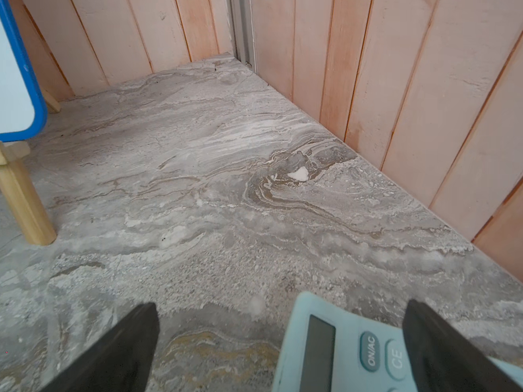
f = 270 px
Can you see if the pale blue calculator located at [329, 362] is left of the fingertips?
no
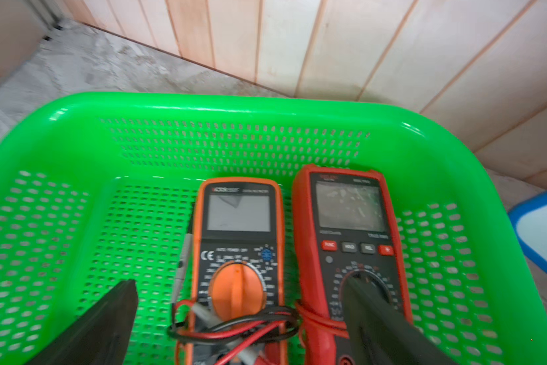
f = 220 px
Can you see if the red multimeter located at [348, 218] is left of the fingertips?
no
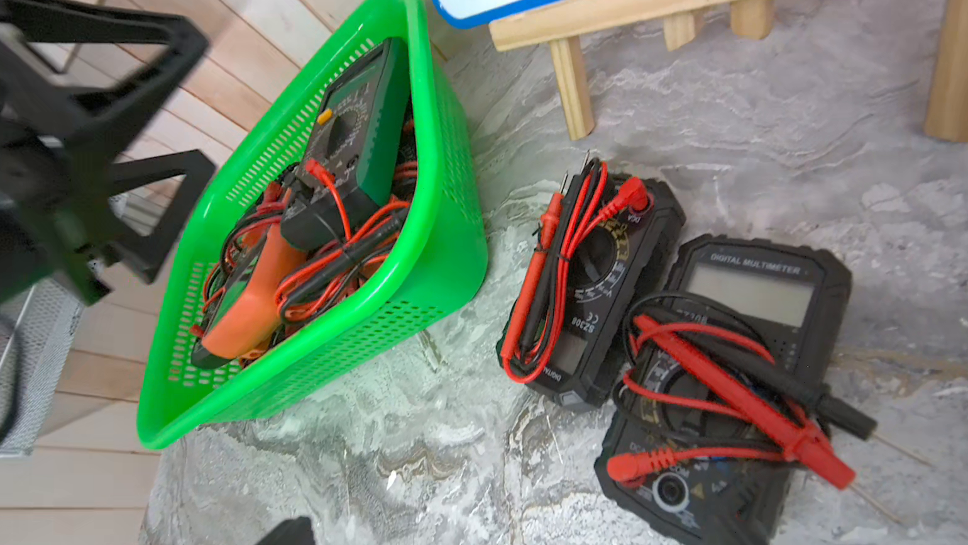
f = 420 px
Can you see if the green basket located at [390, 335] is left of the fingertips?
yes
